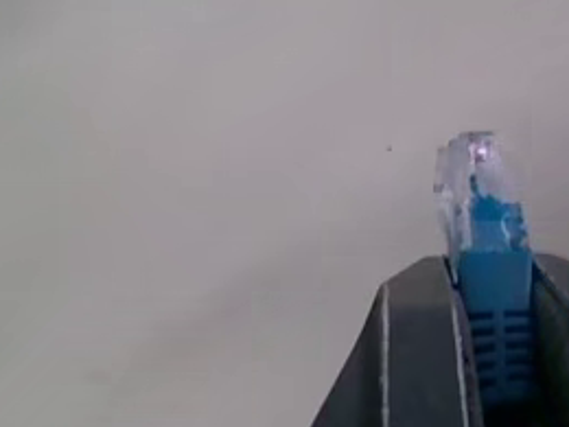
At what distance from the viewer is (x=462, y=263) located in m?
0.084

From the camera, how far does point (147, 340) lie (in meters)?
0.171

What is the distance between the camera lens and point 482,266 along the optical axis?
0.274 ft

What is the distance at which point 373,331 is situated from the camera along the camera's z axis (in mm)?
76

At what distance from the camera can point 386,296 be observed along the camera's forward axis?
80 mm
